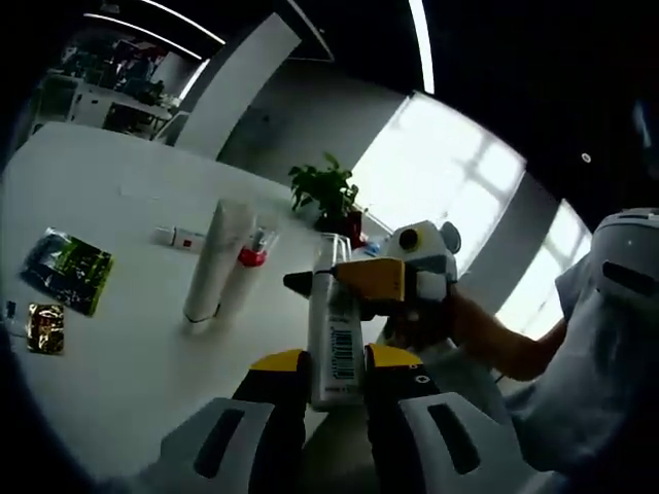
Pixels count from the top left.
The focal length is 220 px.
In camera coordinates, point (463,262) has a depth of 2.11 m.
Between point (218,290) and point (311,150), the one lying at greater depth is point (311,150).
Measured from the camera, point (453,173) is 2.13 m away.
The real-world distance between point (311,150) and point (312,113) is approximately 0.62 m.
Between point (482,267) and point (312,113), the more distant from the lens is point (312,113).
